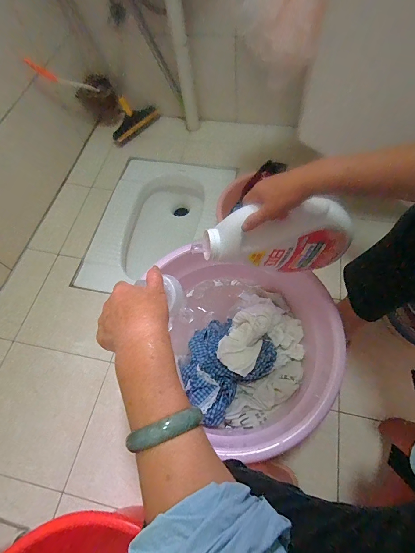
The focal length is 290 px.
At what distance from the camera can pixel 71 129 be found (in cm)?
100.5

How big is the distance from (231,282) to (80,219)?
56.5cm

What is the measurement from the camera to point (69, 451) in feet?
2.262

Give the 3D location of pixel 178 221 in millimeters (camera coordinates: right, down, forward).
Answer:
(-113, -217, 1161)

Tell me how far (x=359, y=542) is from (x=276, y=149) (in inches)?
40.99

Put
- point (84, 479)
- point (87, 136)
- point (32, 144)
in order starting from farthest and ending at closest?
point (87, 136), point (32, 144), point (84, 479)

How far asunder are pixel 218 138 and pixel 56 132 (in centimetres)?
55.5

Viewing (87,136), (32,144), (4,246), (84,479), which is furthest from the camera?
(87,136)

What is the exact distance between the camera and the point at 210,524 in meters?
0.194

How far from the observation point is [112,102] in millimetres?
1053

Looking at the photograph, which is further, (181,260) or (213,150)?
(213,150)

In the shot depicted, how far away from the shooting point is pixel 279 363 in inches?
26.92

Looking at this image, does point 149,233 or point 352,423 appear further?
point 149,233

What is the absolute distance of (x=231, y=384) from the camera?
650 millimetres

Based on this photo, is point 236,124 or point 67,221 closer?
point 67,221

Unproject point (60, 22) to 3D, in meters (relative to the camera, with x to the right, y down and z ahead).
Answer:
(-0.442, -0.763, 0.884)

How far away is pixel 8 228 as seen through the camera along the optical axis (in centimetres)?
87.9

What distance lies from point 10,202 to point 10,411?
1.954 feet

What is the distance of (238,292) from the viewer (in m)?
0.806

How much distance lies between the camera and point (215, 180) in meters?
1.018

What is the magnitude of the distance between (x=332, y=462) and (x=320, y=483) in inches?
2.11

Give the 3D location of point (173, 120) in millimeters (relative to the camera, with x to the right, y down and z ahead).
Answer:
(-131, -593, 1120)

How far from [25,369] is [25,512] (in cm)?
31.1
